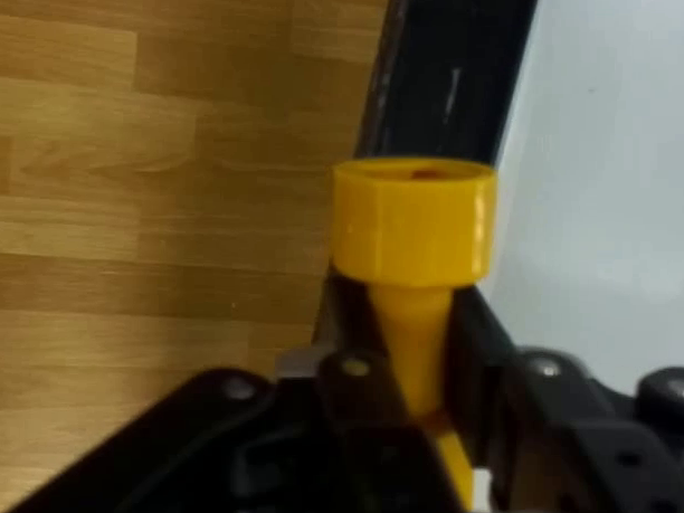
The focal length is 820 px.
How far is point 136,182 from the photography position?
1.248 ft

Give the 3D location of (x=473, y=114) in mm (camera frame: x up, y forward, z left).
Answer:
(34, 196, -30)

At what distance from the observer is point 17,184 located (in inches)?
14.27

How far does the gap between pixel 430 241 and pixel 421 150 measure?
0.164ft

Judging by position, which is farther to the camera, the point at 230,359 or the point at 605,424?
the point at 230,359

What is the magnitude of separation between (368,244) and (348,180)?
13 millimetres

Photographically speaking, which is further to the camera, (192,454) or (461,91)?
(461,91)

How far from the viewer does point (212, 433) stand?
0.109m

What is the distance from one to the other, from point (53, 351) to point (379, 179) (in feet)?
0.913

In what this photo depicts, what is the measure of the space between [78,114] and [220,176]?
73mm

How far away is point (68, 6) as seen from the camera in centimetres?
35.5

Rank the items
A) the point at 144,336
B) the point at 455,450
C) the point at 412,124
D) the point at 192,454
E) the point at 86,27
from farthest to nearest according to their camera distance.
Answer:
the point at 144,336 → the point at 86,27 → the point at 412,124 → the point at 455,450 → the point at 192,454

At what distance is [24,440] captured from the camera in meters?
0.385

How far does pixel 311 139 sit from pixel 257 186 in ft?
0.116

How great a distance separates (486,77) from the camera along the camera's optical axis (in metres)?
0.195

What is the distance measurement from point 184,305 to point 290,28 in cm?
14.4

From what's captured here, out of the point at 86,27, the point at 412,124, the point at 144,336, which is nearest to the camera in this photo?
the point at 412,124

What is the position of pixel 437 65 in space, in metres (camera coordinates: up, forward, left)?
(0.044, 0.191, -0.022)

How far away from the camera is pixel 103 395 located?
15.50 inches

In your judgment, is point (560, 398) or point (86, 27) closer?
point (560, 398)

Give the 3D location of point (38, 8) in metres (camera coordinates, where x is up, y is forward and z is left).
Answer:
(0.111, 0.351, 0.135)

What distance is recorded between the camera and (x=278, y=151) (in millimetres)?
400

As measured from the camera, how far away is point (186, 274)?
396mm
